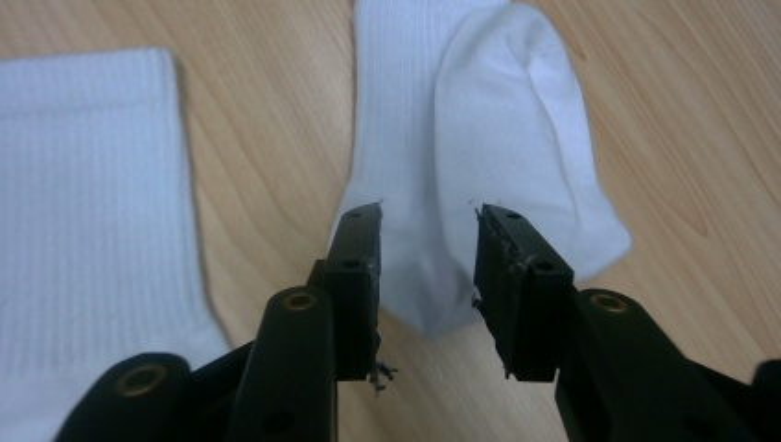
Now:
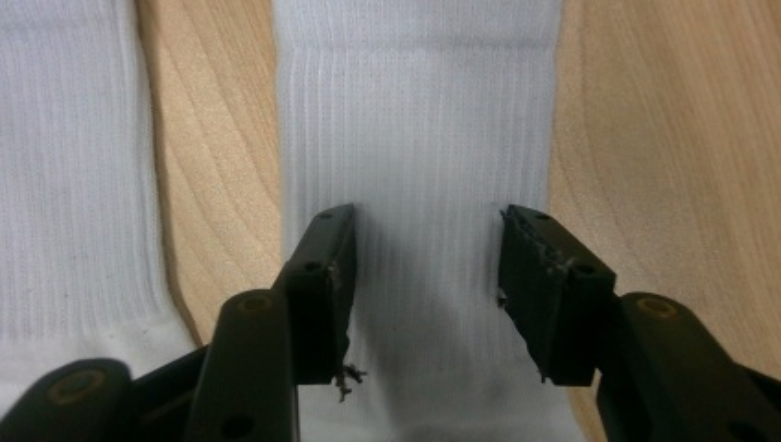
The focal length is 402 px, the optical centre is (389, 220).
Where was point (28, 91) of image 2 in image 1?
[87, 153]
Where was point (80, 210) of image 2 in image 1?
[127, 242]
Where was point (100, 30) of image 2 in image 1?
[151, 108]
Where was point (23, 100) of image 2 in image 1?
[81, 160]
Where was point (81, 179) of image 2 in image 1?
[130, 216]
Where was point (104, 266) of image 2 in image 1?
[147, 286]
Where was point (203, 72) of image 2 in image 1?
[228, 134]
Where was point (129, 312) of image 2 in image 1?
[171, 323]
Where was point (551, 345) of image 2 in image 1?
on the gripper
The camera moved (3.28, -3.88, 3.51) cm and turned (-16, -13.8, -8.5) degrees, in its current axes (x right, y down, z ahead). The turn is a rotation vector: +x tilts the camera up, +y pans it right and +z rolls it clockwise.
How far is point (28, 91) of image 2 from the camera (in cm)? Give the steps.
Match in image 1: (87, 153)
Lens distortion: small
Without the rotation = (87, 153) rotated by (16, 13.8, 8.5) degrees = (217, 10)
Parallax in x = 217 - 28 = 189 px
Pixels from centre = 217 - 389 = -172 px
Depth = (focal length * move right - pixels from centre * move ahead) / parallax = (402 * 3.28 - (-172) * 3.51) / 189 = (1318.56 - (-603.72)) / 189 = 1922.28 / 189 = 10.2 cm
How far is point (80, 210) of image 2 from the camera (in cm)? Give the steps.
Match in image 1: (127, 242)
Lens distortion: small
Without the rotation = (127, 242) rotated by (16, 13.8, 8.5) degrees = (250, 103)
Parallax in x = 250 - 80 = 170 px
Pixels from centre = 250 - 389 = -139 px
Depth = (focal length * move right - pixels from centre * move ahead) / parallax = (402 * 3.28 - (-139) * 3.51) / 170 = (1318.56 - (-487.89)) / 170 = 1806.45 / 170 = 10.6 cm
